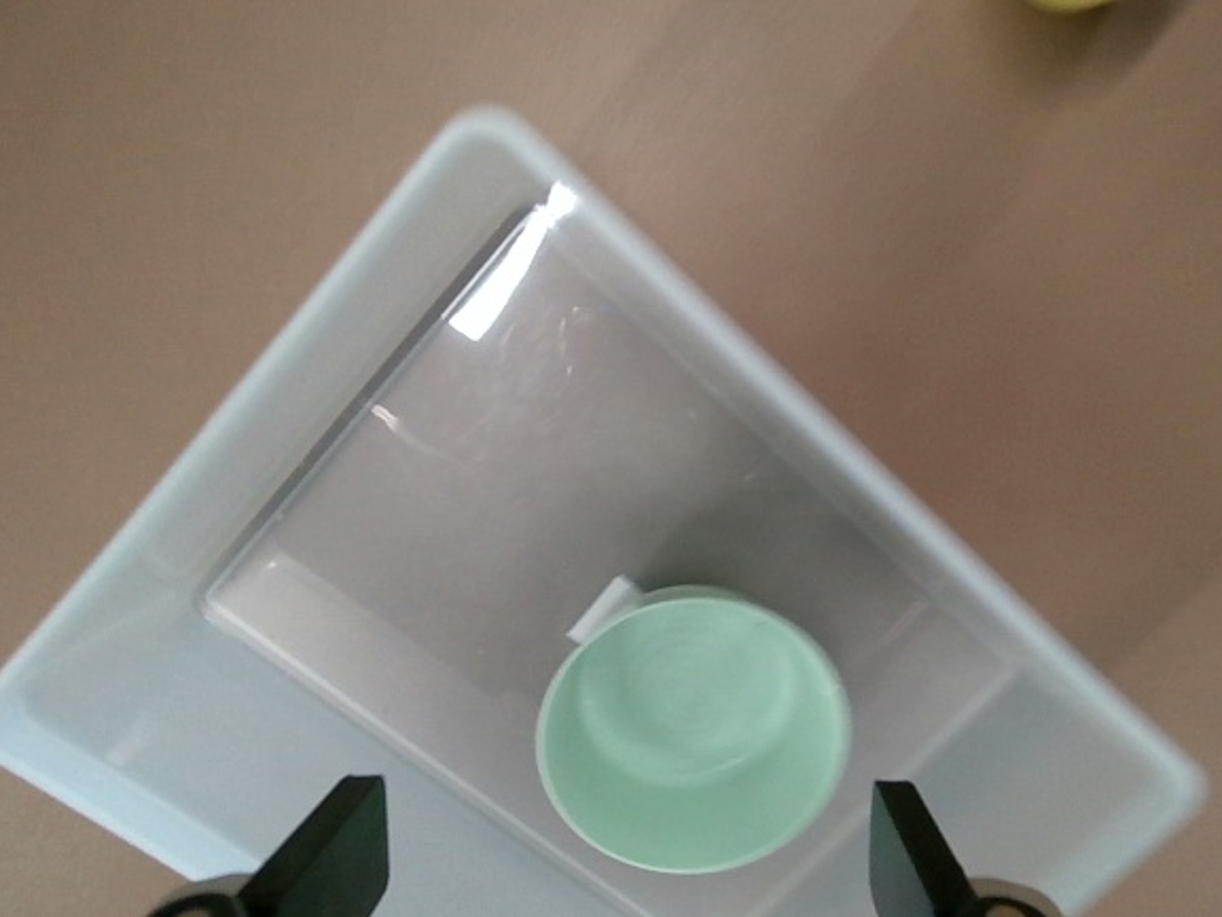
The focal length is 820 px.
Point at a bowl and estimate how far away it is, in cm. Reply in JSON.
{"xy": [695, 754], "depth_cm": 36.8}
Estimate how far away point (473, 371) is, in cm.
32.3
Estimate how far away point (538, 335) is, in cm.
32.2
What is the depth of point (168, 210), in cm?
30.4
